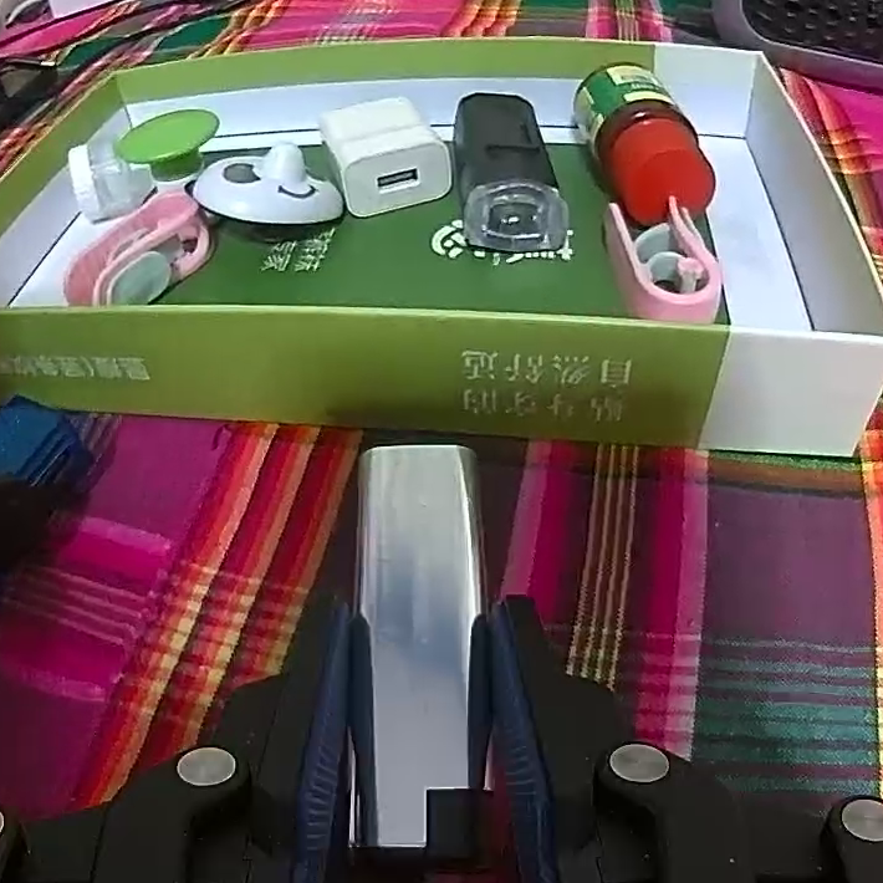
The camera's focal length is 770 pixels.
**Question:** Left or right: in which direction does the red-capped brown bottle seen at (648, 139) need to move to be horizontally centred, with the camera kept still?
**Answer:** left

**Question:** To reach the shiny silver metal bar seen at (418, 624), which vertical direction in the picture must the red-capped brown bottle seen at (648, 139) travel?
**Answer:** down

**Question:** Against the red-capped brown bottle seen at (648, 139), is the white wall charger seen at (387, 164) positioned right or left in this shot?
**Answer:** left

**Question:** The red-capped brown bottle seen at (648, 139) is where the shiny silver metal bar seen at (418, 624) has to end up. Which way does it move, left or right?
**Answer:** right

**Question:** Do you think the white wall charger seen at (387, 164) is too wide for the gripper fingers if they open to 0.01m?
**Answer:** yes

**Question:** Depth from the camera, the shiny silver metal bar seen at (418, 624) as reference: is the white wall charger seen at (387, 164) farther or closer?
**Answer:** farther

